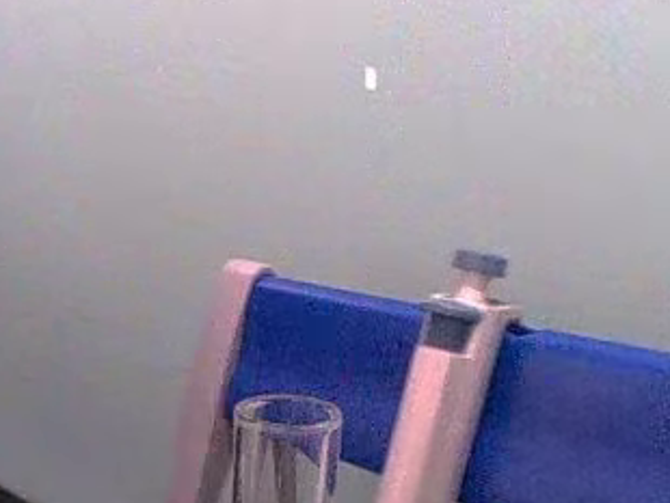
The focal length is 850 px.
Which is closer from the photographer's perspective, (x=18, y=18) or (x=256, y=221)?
(x=256, y=221)

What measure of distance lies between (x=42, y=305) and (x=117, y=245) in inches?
4.72

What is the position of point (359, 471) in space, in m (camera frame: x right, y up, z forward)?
(0.015, -0.132, 0.505)

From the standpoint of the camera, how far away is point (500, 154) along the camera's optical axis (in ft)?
1.424

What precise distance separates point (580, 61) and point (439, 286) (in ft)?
0.418

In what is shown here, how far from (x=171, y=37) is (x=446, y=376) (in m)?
0.356

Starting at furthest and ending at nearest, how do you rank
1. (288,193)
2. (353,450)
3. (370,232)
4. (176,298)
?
(176,298) → (288,193) → (370,232) → (353,450)

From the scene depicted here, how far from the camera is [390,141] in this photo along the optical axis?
471 mm

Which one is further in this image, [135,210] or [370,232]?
[135,210]

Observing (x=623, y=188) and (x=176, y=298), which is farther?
(x=176, y=298)

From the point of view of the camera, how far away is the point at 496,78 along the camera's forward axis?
43.2cm

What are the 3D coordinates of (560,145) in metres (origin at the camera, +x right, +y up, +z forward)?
(0.102, 0.047, 0.415)

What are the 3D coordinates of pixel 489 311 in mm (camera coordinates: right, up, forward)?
(52, -21, 298)

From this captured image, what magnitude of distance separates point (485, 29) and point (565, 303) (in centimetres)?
13.7

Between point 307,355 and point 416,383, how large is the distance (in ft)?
0.264

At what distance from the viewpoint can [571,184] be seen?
1.358 ft

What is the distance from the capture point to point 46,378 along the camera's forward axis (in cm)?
69.5

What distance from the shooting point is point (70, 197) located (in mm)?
646

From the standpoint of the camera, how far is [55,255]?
667 millimetres

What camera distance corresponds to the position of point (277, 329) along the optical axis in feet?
1.242

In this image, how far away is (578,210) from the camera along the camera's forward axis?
41.3 centimetres

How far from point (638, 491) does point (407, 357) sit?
9.7 cm

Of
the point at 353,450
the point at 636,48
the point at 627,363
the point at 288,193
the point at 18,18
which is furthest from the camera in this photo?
the point at 18,18
